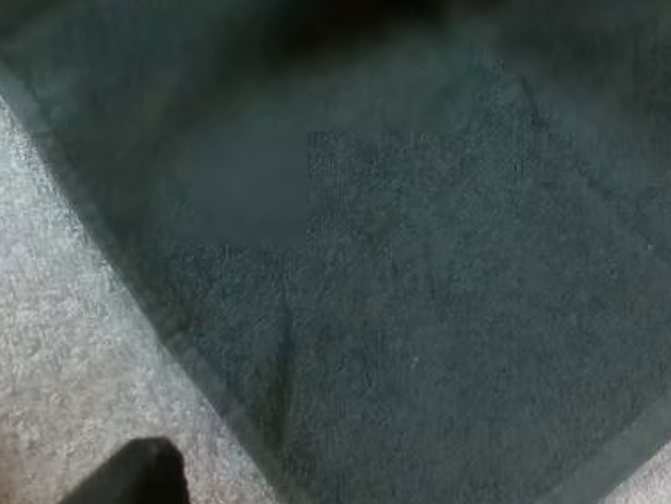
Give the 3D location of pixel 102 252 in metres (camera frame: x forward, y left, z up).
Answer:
(0.367, 0.076, 0.000)

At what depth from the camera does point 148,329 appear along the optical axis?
362mm

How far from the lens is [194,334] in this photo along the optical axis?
362mm

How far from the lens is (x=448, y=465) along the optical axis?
0.355 meters

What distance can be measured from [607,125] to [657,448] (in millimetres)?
114

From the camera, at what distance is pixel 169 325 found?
1.189 ft

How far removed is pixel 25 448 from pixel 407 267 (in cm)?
13.4

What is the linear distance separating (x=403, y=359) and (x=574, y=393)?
5.9cm

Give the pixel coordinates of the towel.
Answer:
[474, 235]

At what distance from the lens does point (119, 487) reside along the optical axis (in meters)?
0.091

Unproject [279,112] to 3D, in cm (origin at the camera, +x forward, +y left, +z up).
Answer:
(37.6, 1.9, 4.8)

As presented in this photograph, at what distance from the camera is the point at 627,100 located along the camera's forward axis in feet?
1.241

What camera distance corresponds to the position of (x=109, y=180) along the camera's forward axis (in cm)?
37.1

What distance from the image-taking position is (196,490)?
1.159 feet

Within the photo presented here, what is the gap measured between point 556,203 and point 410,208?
51mm
